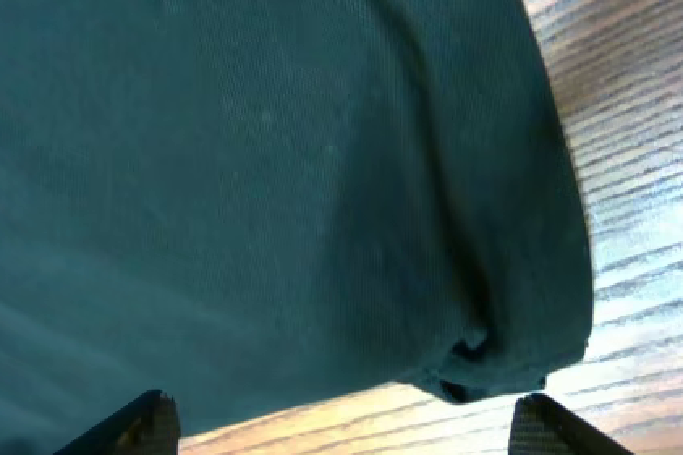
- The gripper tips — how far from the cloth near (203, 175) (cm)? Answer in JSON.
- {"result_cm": 9.3}
